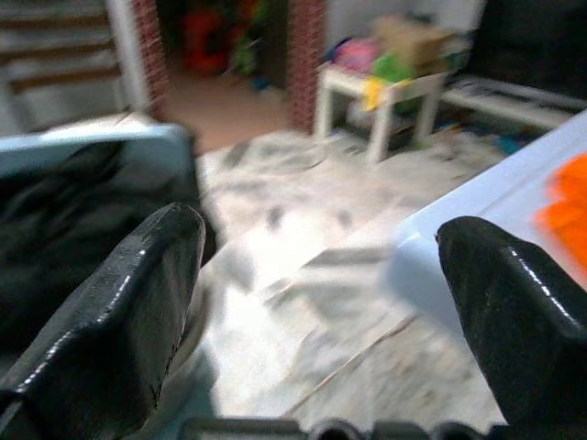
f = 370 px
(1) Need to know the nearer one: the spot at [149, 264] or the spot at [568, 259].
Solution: the spot at [149, 264]
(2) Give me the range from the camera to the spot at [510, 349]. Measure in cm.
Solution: 7.1 centimetres
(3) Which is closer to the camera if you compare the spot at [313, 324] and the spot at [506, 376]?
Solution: the spot at [506, 376]
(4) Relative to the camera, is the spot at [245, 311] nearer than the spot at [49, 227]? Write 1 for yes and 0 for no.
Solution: 0
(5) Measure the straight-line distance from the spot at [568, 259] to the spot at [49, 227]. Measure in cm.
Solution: 44.3 centimetres
